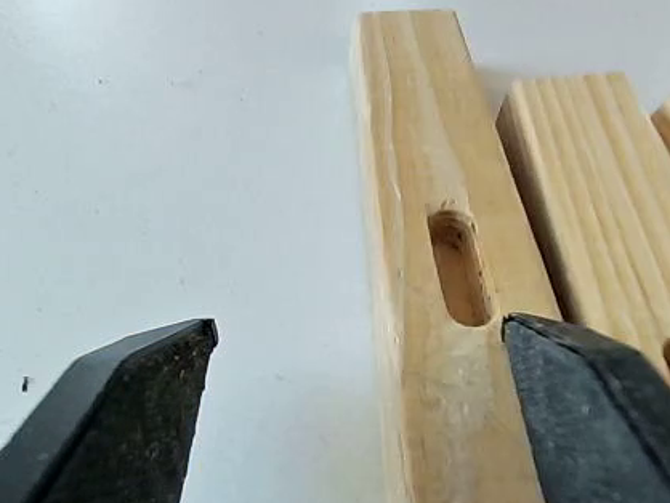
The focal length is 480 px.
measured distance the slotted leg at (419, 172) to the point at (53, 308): 95 millimeters
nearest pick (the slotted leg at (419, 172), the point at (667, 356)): the point at (667, 356)
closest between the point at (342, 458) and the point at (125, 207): the point at (342, 458)
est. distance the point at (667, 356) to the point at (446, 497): 62 millimeters
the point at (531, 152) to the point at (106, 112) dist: 128 millimeters
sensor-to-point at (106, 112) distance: 157 millimeters
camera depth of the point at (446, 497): 80 millimeters
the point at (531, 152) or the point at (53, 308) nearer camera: the point at (53, 308)
